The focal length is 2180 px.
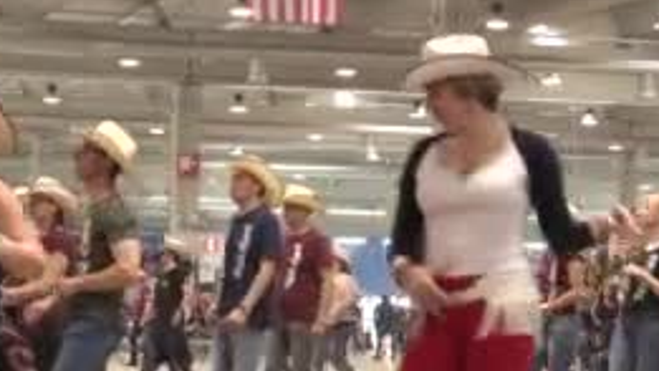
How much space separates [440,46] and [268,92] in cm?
2936

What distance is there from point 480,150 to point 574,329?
307 inches

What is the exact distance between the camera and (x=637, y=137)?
41936 mm

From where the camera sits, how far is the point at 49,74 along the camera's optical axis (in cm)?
3180

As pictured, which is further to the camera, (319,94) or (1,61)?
(319,94)

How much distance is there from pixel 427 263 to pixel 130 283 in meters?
3.10

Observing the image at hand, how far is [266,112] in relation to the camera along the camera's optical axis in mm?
39032

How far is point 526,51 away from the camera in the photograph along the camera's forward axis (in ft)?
92.1

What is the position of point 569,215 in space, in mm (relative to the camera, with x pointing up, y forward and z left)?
(-86, 6171, -678)

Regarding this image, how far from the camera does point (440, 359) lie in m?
5.99

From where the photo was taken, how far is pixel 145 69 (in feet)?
104

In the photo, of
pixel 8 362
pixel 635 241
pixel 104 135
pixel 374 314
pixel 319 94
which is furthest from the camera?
pixel 374 314

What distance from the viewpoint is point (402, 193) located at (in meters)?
6.24

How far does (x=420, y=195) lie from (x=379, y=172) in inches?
1878

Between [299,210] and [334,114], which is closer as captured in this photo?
[299,210]

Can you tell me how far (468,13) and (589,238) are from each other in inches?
584

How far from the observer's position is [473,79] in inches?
238

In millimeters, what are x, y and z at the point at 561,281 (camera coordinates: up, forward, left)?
(-592, 13450, -1433)

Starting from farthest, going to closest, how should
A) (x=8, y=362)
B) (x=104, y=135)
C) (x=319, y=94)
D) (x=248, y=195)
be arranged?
(x=319, y=94) > (x=248, y=195) > (x=104, y=135) > (x=8, y=362)

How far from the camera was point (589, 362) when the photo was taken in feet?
105

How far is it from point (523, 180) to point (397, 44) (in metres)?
21.7

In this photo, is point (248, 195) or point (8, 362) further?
point (248, 195)

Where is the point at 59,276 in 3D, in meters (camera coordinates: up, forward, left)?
(-0.41, 9.86, 1.22)
